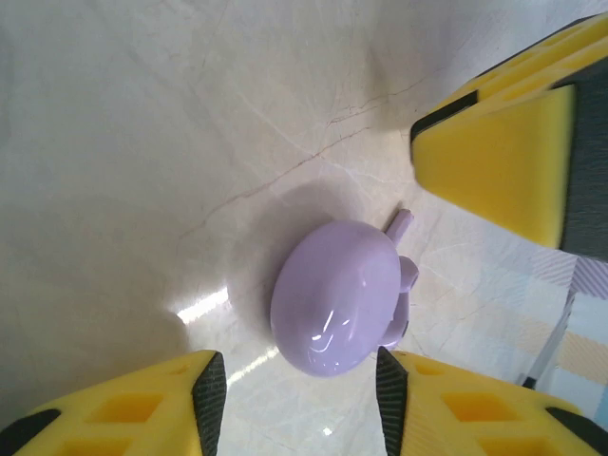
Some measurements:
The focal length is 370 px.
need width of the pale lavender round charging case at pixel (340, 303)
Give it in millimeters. Maybe 43 mm.
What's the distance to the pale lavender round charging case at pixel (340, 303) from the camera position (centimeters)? Maybe 9.8 cm.
